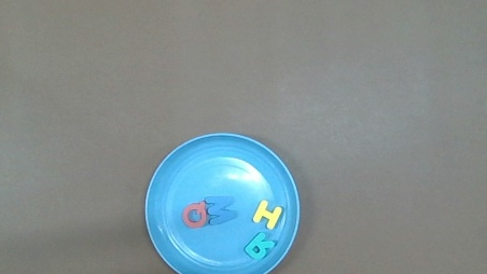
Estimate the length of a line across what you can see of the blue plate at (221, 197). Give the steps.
Actual size ~ 19.7 cm
Opposite edges: (145, 210), (298, 210)
Apparent size = 298 - 145 = 153 px
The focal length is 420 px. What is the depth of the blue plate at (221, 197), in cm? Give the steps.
Distance = focal length * actual size / apparent size = 420 * 19.7 / 153 = 54.1 cm
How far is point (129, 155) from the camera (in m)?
0.557
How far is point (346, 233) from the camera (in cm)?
55.5
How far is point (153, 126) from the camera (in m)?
0.554
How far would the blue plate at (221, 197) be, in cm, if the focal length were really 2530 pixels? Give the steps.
Distance = focal length * actual size / apparent size = 2530 * 19.7 / 153 = 325.8 cm
